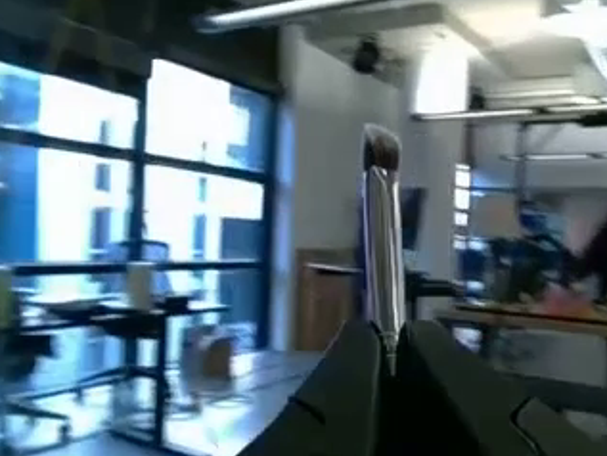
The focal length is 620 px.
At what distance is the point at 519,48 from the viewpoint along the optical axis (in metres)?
4.923

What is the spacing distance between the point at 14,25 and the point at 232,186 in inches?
79.52

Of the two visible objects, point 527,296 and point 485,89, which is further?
point 485,89

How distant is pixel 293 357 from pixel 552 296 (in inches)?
109.10

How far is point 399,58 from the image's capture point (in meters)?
5.709

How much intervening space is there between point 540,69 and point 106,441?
436.1 cm

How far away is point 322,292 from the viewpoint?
552.2 centimetres

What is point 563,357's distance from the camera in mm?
3612

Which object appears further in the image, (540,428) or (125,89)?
(125,89)

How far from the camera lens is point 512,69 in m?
5.271

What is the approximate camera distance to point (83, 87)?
13.553 ft

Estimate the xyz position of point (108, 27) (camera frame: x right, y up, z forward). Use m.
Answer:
(-1.283, 1.320, 4.176)

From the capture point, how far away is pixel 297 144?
17.741 ft

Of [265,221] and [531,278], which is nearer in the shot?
[531,278]

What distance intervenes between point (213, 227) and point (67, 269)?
4.300 ft

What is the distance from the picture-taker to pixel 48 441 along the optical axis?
330.6 centimetres

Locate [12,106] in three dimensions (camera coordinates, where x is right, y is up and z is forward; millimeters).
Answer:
(-1722, 721, 3777)

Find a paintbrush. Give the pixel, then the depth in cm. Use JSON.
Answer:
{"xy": [382, 255], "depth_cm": 10.8}
